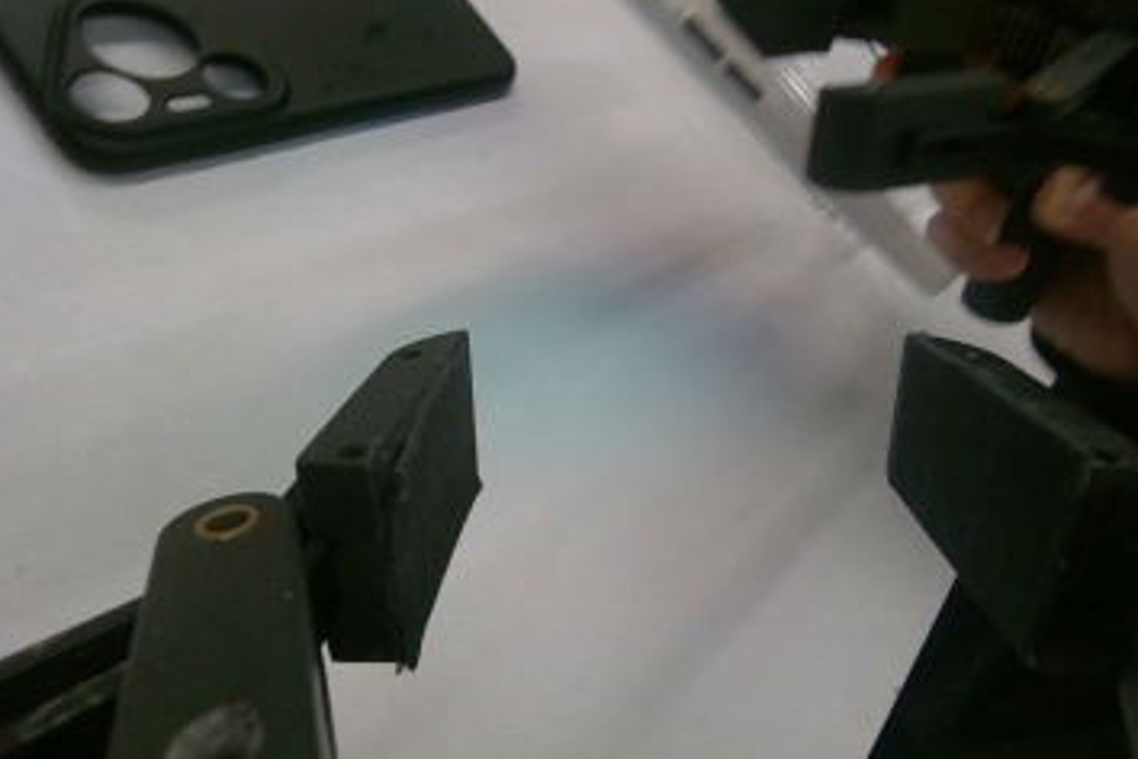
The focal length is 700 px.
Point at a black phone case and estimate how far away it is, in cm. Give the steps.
Pixel: (361, 53)
Endpoints: (17, 78), (512, 78)
Apparent size = 512 − 17 = 495 px
Physical size ≈ 15.7 cm
Distance = focal length × physical size / apparent size = 700 × 15.7 / 495 = 22.2 cm
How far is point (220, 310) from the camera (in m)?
0.19
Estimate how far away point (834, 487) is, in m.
0.28
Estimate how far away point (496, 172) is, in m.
0.27
